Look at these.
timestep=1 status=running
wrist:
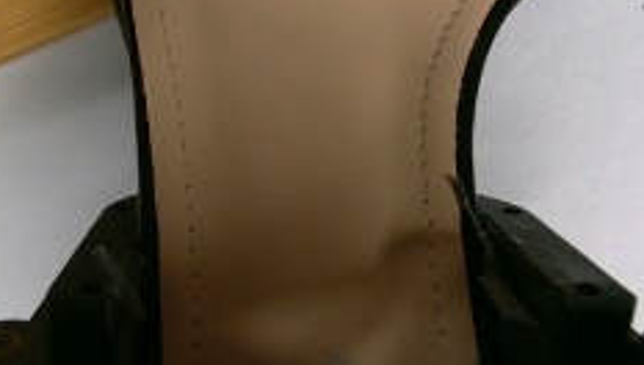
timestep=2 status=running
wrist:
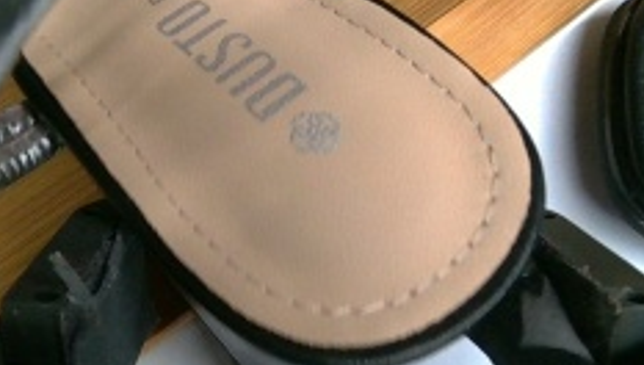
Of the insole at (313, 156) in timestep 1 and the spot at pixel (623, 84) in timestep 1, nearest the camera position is the insole at (313, 156) in timestep 1.
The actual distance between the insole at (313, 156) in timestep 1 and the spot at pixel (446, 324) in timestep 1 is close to 0.028m.
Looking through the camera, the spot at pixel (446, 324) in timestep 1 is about 0.079m away.
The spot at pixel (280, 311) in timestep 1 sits 0.075m from the camera.
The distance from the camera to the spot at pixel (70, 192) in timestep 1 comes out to 0.135m.
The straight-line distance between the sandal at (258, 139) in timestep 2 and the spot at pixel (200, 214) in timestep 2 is 0.013m.
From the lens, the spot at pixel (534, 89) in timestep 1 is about 0.148m away.
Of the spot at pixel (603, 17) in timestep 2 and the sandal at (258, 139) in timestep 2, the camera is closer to the sandal at (258, 139) in timestep 2.
